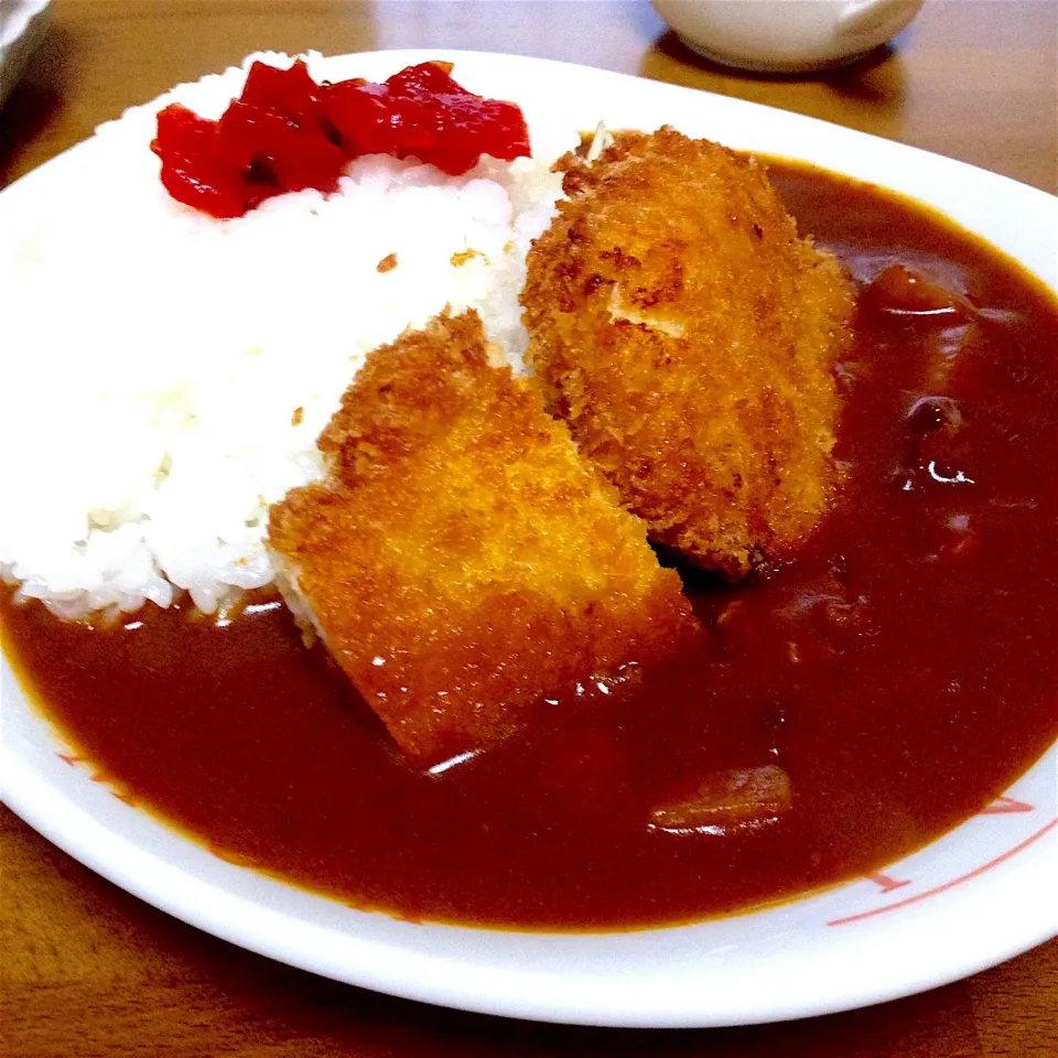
[request] Any idea how wide the fried chicken cutlet at 690,346 is?
[reply] I'd say 5.8 cm.
[request] Compute the real length of the red pickled relish.
[reply] Looks like 8.1 cm.
[request] which is nearer, the fried chicken cutlet at 690,346 or the red pickled relish
[reply] Closer: the fried chicken cutlet
[request] How far off is the red pickled relish at 326,132 from the fried chicken cutlet at 690,346?
[reply] They're about 12.0 cm apart.
[request] Figure out the length of the fried chicken cutlet at 690,346.
[reply] 8.2 cm, roughly.
